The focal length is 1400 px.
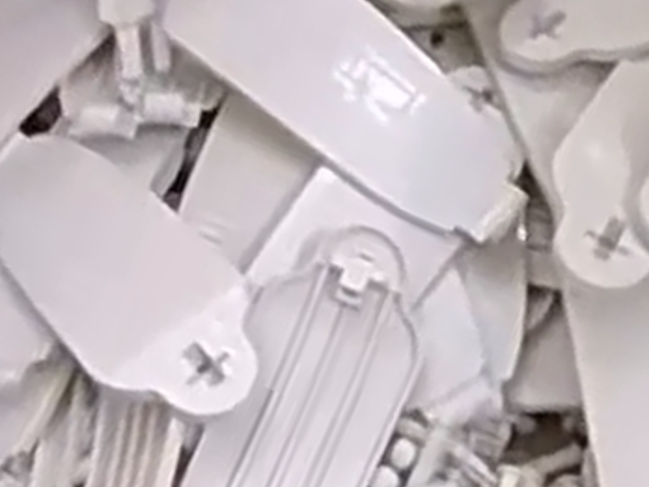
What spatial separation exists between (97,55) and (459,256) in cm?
17.8

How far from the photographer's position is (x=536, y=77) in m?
0.464

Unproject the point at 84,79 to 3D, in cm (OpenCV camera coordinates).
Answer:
(-8.7, -6.0, 52.8)

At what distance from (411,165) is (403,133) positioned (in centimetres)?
1.2

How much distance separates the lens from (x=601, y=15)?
1.549 feet

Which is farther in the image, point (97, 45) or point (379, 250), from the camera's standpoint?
point (97, 45)

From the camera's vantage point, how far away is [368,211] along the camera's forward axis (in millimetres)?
435

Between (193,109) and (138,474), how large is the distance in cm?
13.6

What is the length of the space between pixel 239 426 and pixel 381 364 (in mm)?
46

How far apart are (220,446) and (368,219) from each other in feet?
0.272

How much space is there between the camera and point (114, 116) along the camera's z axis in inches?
19.08

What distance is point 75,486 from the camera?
43.9 cm

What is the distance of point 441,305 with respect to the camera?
432mm

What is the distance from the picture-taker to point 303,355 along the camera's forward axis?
0.421m

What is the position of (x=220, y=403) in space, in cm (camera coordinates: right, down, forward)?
(-3.0, 4.7, 40.8)

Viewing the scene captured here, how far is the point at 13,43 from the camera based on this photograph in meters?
0.552

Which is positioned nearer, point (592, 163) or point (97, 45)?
point (592, 163)

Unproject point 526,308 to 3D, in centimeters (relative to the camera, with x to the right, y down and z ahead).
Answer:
(6.4, 2.1, 44.1)

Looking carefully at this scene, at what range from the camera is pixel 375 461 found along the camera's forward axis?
41.2cm

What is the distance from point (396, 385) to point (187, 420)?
0.204ft
